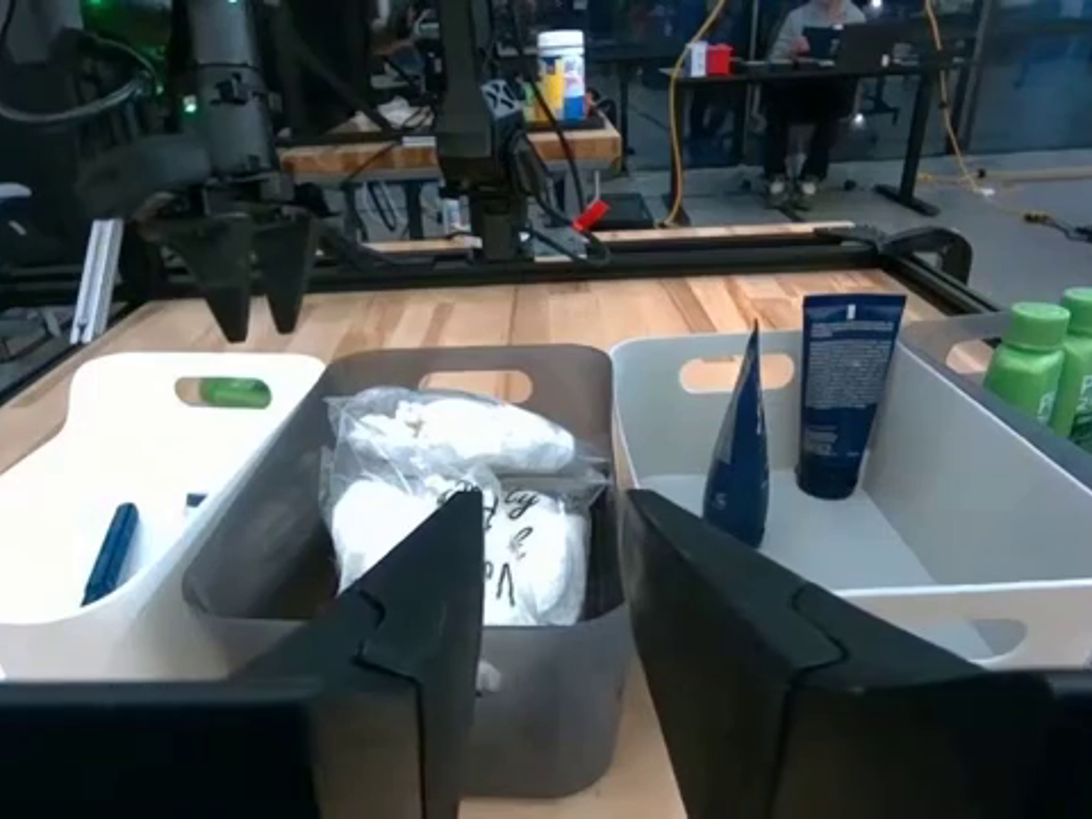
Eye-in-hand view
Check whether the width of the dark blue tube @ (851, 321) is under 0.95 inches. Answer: No
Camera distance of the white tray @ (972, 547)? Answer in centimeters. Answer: 29.4 centimeters
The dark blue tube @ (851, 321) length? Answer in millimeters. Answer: 99 millimeters
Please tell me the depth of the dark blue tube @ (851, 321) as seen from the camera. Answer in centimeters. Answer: 33.8 centimeters
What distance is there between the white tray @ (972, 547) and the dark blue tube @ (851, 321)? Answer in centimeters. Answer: 10.8 centimeters
